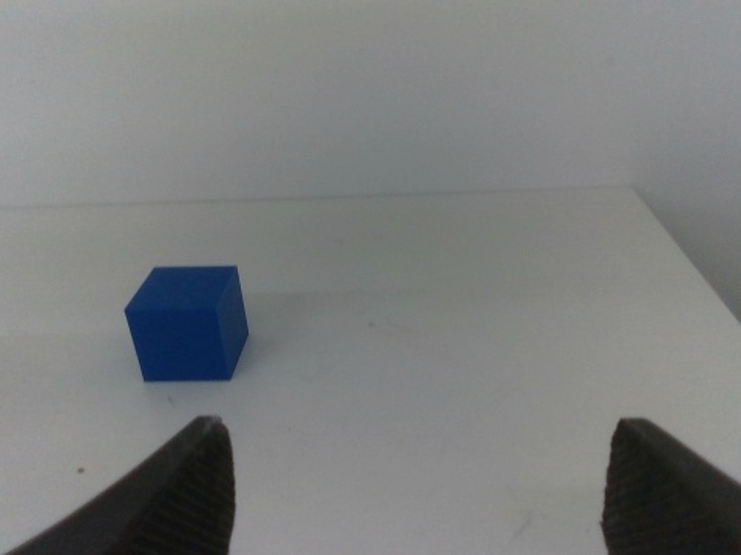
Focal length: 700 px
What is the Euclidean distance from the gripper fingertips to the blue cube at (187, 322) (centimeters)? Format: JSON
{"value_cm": 29.6}
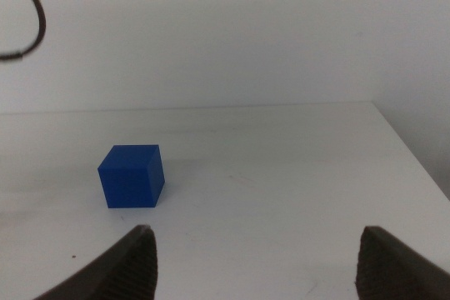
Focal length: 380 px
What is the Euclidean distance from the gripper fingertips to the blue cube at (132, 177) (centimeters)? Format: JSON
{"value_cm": 29.6}
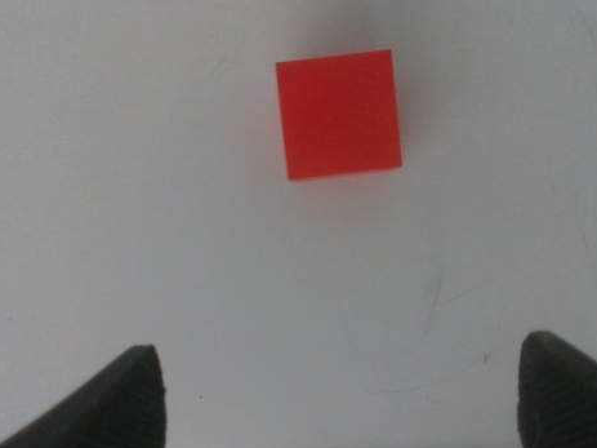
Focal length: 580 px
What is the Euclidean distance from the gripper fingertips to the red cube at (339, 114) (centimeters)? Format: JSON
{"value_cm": 14.6}
